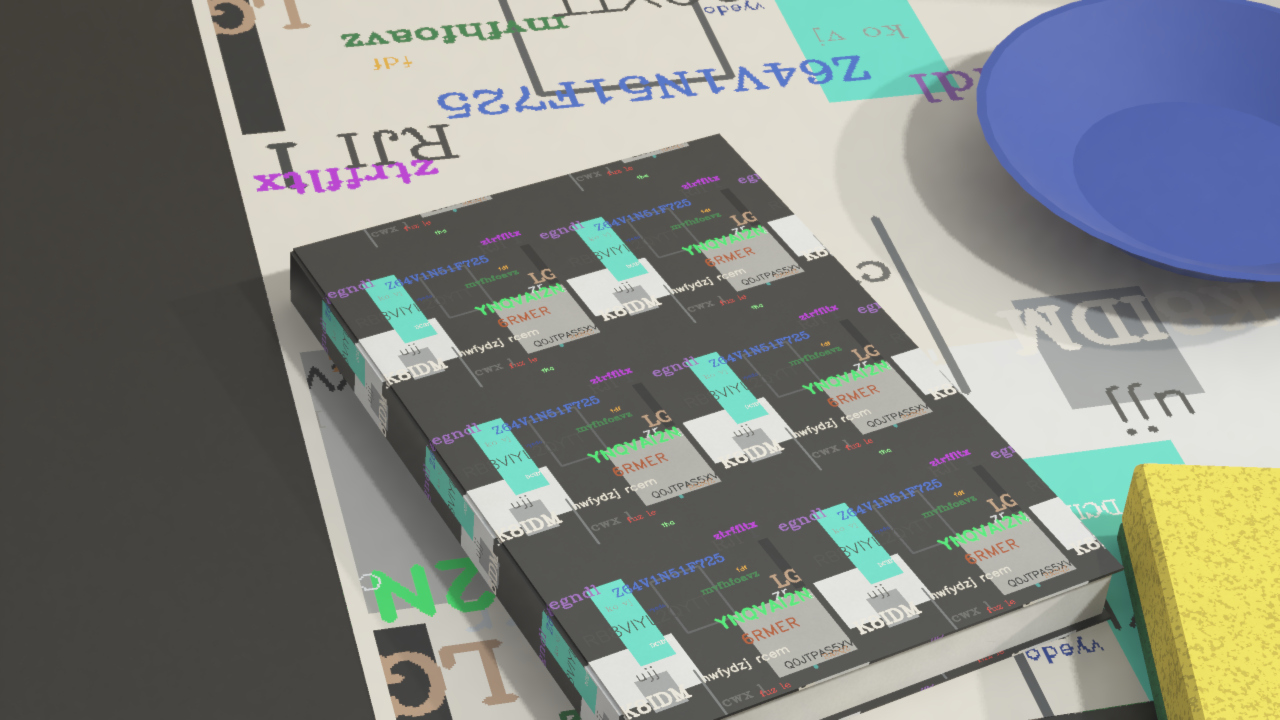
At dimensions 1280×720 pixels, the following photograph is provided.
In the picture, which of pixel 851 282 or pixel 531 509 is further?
pixel 851 282

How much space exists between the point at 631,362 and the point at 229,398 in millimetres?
109

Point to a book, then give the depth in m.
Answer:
(695, 446), 0.717 m

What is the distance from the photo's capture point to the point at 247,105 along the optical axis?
84.9 cm

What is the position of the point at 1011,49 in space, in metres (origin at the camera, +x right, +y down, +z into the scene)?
(0.115, -0.096, 0.860)

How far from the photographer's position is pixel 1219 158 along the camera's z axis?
2.813ft

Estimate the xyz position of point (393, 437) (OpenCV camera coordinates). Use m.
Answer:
(-0.065, 0.020, 0.733)

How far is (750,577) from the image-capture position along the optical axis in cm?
68.2

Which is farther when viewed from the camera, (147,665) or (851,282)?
(851,282)

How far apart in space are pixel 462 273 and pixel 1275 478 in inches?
8.85

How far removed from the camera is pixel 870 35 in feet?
2.964

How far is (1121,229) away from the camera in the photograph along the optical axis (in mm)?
826

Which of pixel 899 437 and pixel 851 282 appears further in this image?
pixel 851 282

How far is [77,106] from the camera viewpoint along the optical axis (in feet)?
2.764

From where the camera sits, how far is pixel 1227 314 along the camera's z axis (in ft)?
2.641

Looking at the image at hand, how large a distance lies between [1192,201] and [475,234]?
22.2 centimetres

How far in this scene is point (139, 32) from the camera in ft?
2.871

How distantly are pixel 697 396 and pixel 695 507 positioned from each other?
43 millimetres
